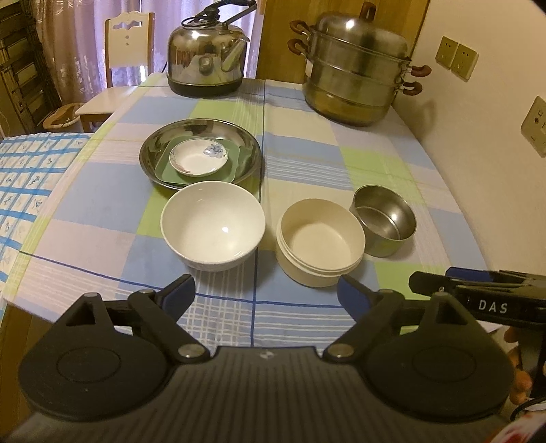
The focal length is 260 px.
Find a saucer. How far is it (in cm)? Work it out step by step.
Position in the image: (199, 157)
Edge pixels: (168, 158), (228, 158)
Apparent size = 228 - 168 = 60 px
Real size ~ 10.6 cm
Depth = focal length * real size / apparent size = 260 * 10.6 / 60 = 45.9 cm
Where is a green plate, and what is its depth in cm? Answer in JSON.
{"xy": [230, 168], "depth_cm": 43.4}
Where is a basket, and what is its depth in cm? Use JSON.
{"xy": [61, 116], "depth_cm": 137.5}
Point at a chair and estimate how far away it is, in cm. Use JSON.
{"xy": [128, 52], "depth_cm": 122.3}
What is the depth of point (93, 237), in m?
0.313
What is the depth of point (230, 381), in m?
0.049
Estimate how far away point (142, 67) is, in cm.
135.6
